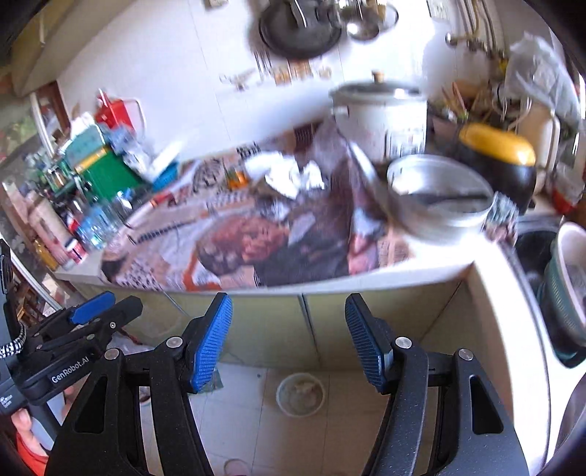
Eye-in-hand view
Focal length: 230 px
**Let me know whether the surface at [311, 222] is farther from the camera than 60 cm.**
no

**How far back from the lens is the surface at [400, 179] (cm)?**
41.4

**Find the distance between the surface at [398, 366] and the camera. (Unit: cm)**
6.5

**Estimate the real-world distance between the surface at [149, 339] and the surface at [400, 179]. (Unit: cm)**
119.2

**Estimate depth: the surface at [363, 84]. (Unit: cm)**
40.1

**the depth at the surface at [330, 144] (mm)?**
503

